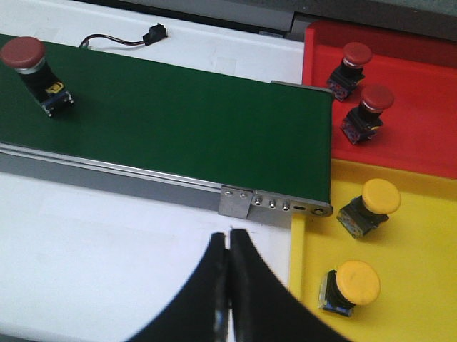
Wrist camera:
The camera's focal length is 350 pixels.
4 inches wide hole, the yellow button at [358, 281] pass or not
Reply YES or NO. YES
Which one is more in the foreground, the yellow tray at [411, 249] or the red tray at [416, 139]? yellow tray
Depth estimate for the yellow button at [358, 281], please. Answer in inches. 11.9
